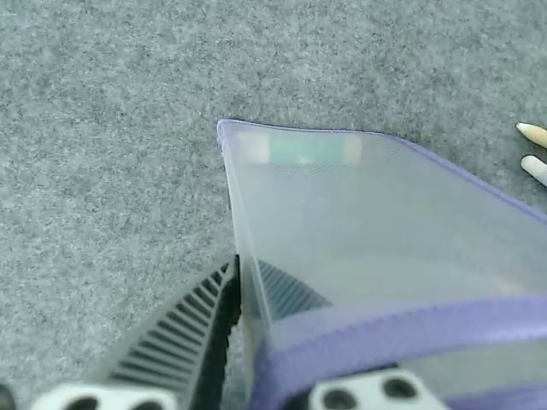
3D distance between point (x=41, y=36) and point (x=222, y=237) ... 184 mm
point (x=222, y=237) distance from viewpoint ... 265 mm
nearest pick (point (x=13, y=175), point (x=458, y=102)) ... point (x=13, y=175)
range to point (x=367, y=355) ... 78 mm
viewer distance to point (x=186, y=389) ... 77 mm
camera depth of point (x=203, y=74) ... 272 mm
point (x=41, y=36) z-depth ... 262 mm
